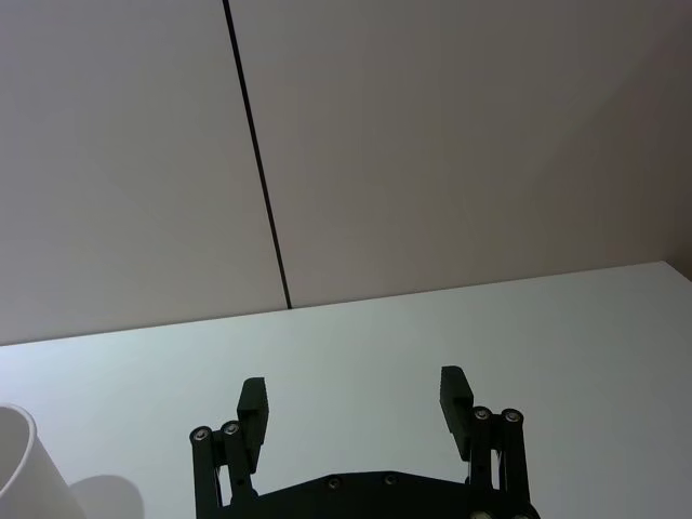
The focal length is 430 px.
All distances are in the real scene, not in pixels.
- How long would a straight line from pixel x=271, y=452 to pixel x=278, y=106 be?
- I'd say 28.2 centimeters.
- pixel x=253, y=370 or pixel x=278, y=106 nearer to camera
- It looks like pixel x=278, y=106 is nearer.
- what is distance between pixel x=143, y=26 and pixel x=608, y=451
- About 47.4 centimeters apart.
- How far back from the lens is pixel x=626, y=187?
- It's about 42.6 centimeters away.
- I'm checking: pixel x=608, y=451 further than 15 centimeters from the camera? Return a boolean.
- true
